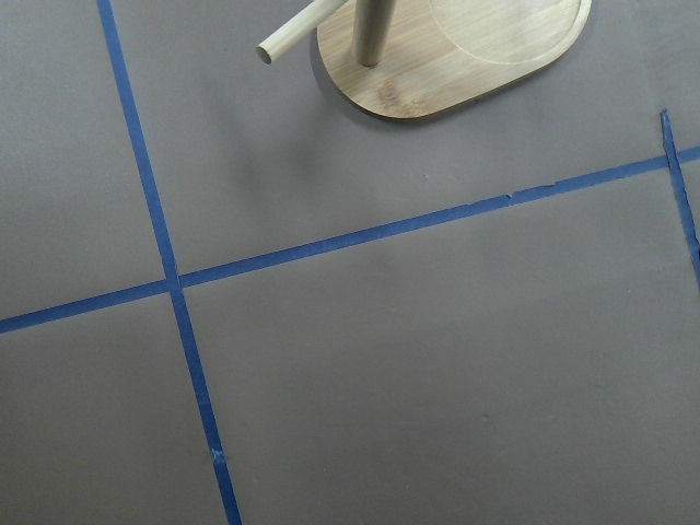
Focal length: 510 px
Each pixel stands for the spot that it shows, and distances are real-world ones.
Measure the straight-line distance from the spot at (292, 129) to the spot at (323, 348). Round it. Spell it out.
seventeen centimetres
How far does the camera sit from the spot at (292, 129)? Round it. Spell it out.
thirty-nine centimetres
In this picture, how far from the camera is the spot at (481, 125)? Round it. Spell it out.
forty centimetres
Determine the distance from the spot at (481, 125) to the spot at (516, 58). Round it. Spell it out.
six centimetres
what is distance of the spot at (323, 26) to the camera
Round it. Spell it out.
thirty-eight centimetres
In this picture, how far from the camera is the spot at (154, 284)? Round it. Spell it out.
thirty-nine centimetres
